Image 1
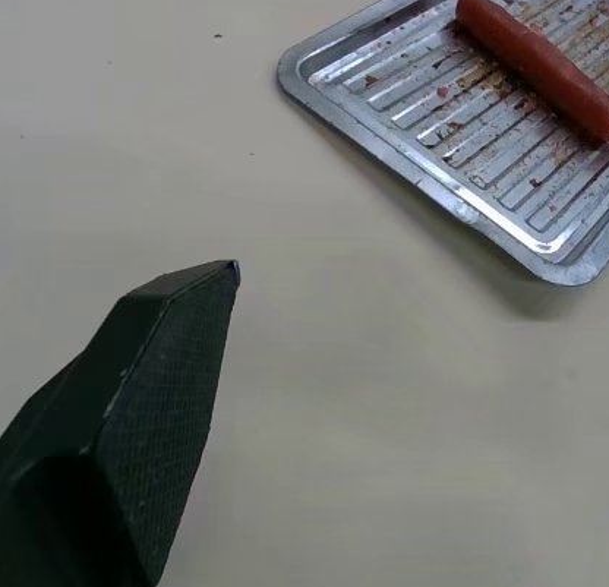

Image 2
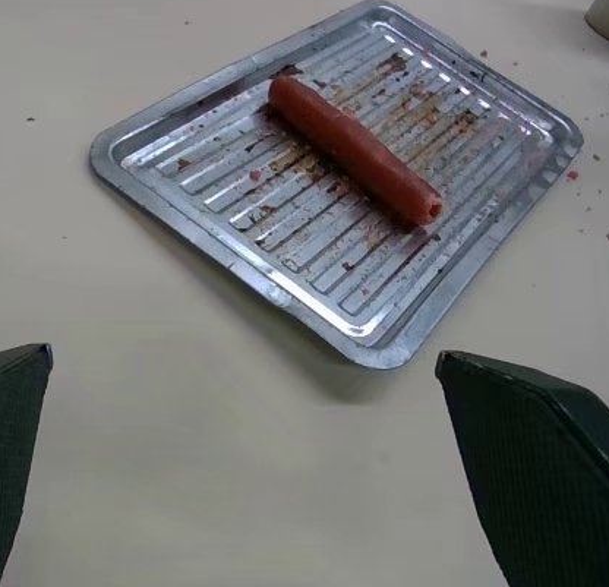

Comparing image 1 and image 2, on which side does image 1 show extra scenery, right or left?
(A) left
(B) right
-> A
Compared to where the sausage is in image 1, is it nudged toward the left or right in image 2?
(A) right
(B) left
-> B
